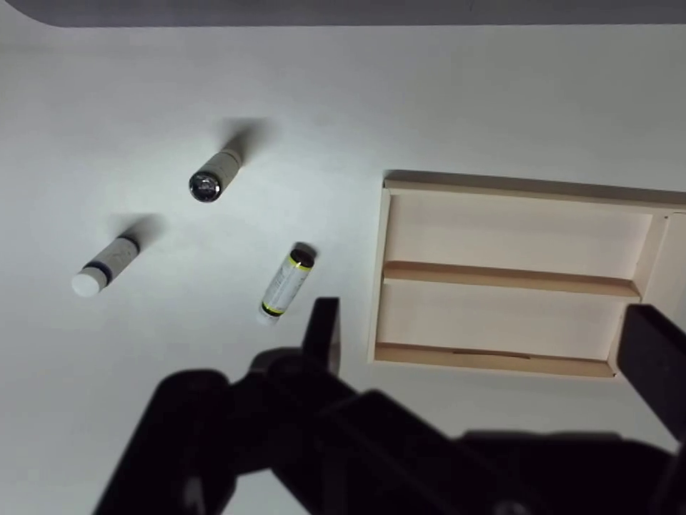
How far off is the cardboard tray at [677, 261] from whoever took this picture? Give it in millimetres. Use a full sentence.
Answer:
Along the camera's viewing axis, the cardboard tray at [677, 261] is 459 mm out.
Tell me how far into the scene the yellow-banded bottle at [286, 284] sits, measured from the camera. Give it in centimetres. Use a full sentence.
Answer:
The yellow-banded bottle at [286, 284] lies at roughly 48.7 cm from the camera.
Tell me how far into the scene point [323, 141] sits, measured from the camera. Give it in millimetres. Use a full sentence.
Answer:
The estimated depth of point [323, 141] from the camera is 454 mm.
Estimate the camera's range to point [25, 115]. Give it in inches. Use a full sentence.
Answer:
Looking through the camera, point [25, 115] is about 18.0 in away.
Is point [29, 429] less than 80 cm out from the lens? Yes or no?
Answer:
yes
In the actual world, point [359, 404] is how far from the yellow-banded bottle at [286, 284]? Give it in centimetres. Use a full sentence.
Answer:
From point [359, 404] to the yellow-banded bottle at [286, 284] it is 39.5 cm.
